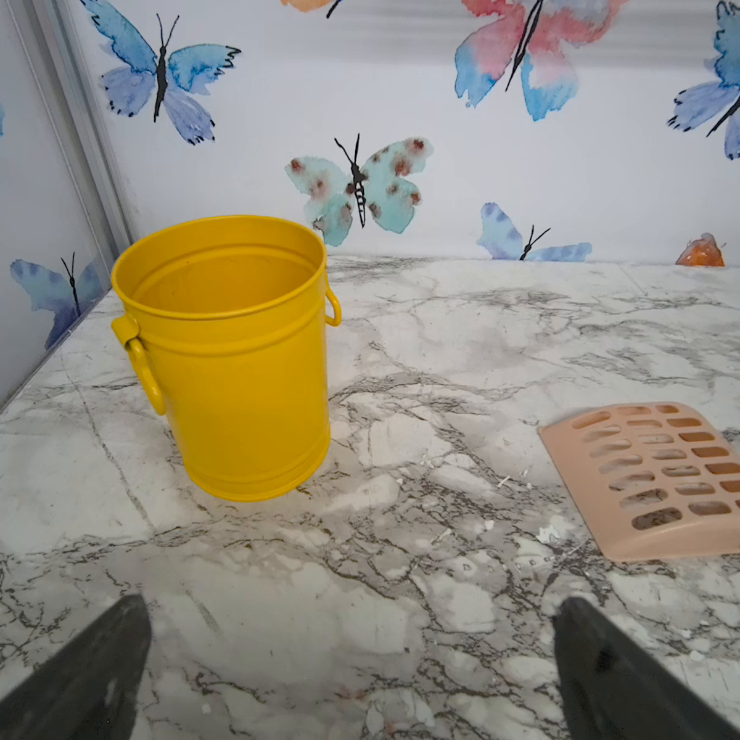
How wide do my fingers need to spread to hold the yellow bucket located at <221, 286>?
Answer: 8.5 cm
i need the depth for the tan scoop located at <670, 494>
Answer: 21.3 cm
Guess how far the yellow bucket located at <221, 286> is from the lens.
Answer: 23.6 cm
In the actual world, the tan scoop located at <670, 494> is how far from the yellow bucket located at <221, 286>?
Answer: 26.0 cm
